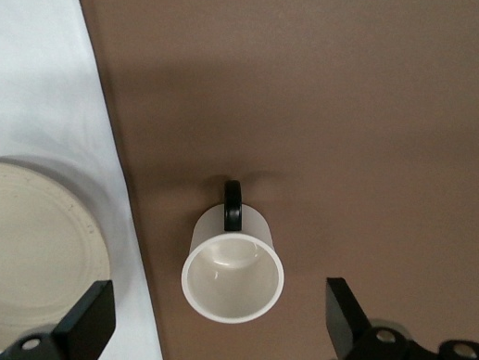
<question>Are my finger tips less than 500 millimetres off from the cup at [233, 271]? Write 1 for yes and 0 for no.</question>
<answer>1</answer>
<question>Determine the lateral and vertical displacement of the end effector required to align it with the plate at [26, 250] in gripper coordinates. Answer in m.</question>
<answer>left by 0.231 metres and down by 0.075 metres</answer>
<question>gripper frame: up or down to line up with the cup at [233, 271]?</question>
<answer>down</answer>
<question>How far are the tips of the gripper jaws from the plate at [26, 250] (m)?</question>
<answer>0.334 metres</answer>
